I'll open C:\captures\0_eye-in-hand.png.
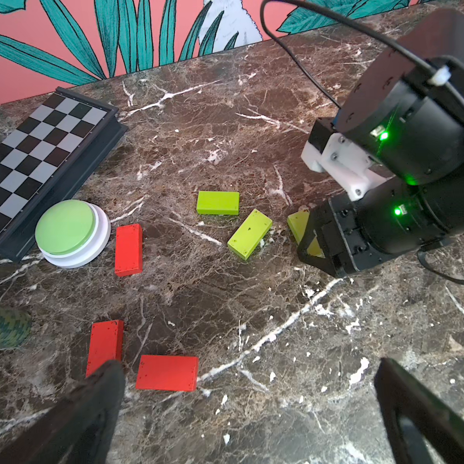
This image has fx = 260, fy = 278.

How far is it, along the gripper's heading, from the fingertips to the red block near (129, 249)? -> 21.9 centimetres
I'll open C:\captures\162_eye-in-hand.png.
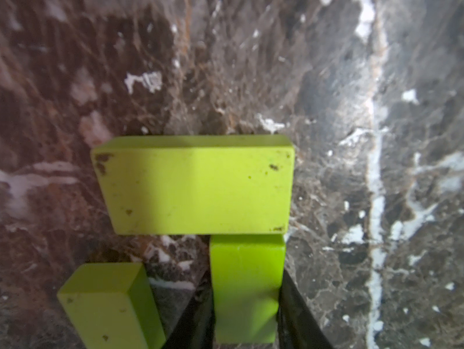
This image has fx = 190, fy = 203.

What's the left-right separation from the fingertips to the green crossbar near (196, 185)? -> Left: 1.6 centimetres
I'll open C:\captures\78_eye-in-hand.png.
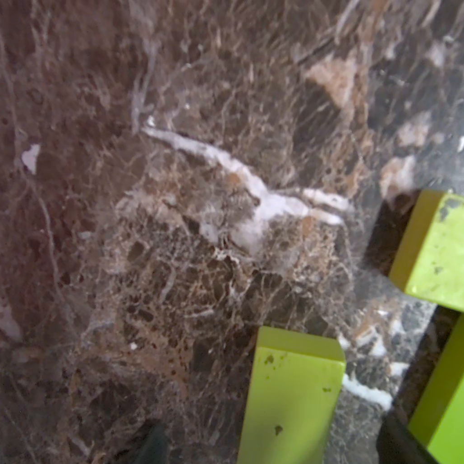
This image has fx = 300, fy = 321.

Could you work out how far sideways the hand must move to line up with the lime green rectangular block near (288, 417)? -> Right: 0.6 centimetres
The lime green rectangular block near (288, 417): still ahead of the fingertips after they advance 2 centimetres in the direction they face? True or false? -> False
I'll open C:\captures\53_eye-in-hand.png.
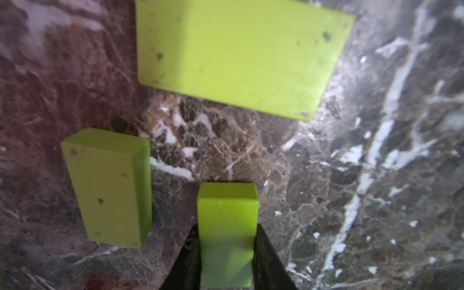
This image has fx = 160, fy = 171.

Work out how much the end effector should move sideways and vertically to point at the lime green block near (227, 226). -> Left: 0.0 centimetres, up: 1.9 centimetres
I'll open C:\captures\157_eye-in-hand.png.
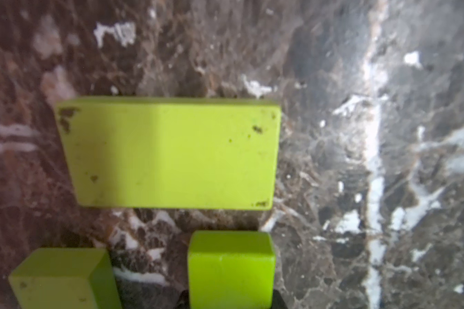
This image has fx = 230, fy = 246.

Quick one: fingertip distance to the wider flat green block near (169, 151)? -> 6.6 centimetres
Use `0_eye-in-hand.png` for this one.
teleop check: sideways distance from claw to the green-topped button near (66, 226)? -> Left: 22.7 centimetres
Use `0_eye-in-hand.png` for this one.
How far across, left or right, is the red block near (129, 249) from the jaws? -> Left: 15.0 centimetres
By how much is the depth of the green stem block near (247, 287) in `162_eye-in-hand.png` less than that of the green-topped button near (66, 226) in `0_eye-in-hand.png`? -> 24.5 centimetres
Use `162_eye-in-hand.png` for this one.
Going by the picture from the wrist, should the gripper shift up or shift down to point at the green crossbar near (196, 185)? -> Up
